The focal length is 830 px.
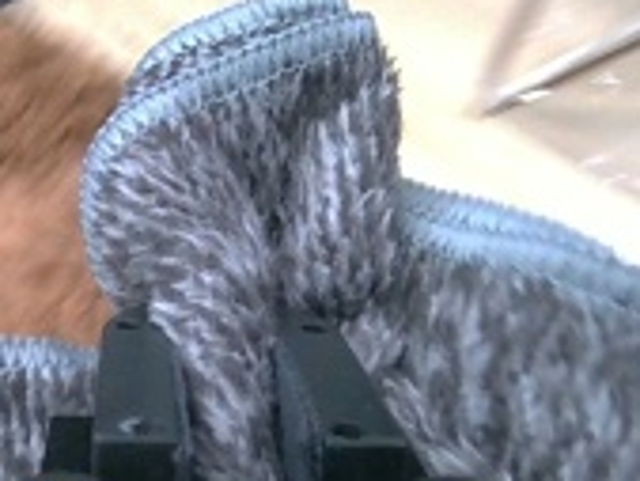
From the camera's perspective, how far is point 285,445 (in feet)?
0.288

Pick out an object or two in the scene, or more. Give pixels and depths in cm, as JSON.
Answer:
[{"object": "grey cloth", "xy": [501, 407], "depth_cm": 11.0}]

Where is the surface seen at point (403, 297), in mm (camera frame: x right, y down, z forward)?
(11, 8, 121)

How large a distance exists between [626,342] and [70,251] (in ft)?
0.343

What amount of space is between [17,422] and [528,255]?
2.79 inches

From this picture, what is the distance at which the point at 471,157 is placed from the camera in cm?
36.3

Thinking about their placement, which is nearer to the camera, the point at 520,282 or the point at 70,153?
the point at 520,282

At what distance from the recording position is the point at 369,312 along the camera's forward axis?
12.0 cm

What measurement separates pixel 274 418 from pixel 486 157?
0.933 ft

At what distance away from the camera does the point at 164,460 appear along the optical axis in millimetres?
72

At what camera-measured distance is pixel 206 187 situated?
0.107 m

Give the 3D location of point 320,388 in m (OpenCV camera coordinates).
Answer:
(0.000, 0.015, 0.084)

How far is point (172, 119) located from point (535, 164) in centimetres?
27.0

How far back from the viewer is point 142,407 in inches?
3.05

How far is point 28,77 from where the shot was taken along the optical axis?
19.6 centimetres

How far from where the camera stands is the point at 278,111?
0.375ft

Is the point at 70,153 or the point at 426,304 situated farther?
the point at 70,153

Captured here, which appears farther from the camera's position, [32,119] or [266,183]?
[32,119]
